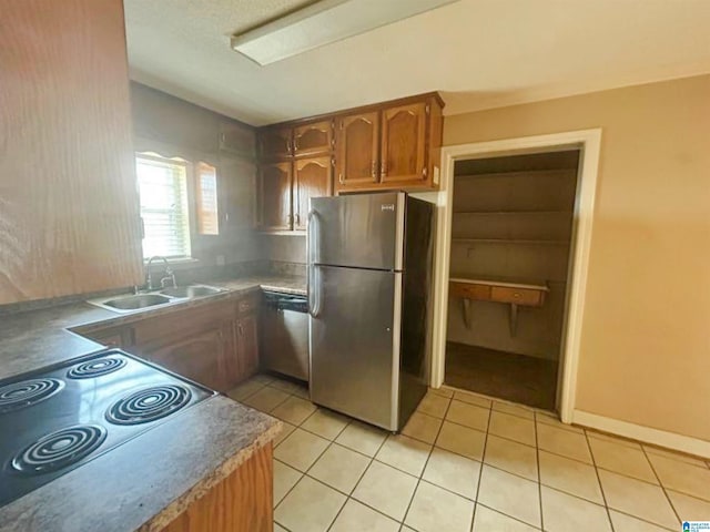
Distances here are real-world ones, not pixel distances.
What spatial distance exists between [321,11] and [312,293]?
1.60 m

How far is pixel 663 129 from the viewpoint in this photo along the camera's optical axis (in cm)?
181

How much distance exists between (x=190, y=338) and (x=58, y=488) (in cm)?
166

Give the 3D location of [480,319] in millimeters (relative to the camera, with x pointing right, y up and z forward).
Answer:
(1454, -621, 3484)

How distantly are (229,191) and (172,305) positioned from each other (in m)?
1.28

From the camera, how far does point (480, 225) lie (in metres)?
3.43

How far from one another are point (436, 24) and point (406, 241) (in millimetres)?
1091

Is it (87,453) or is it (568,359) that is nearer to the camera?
(87,453)

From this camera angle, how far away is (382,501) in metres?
1.56

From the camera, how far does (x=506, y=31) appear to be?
144cm

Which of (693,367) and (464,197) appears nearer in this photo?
(693,367)

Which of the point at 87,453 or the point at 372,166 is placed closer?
the point at 87,453

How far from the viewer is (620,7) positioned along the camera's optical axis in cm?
127

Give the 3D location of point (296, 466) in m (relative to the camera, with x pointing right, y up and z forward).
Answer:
(-0.34, -1.17, 1.77)

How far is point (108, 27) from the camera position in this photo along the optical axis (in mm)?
514

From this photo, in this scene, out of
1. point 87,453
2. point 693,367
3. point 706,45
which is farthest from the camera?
point 693,367

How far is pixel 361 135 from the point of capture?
95.0 inches

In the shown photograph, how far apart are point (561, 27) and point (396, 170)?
3.77 feet

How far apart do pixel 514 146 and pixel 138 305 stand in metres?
2.95

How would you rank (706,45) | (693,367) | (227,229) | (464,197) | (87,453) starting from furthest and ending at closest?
(464,197), (227,229), (693,367), (706,45), (87,453)

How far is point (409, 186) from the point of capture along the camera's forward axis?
228cm

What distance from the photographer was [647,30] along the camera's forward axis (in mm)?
1418

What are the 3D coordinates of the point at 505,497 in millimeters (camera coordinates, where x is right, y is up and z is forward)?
(789, -1215, 1585)
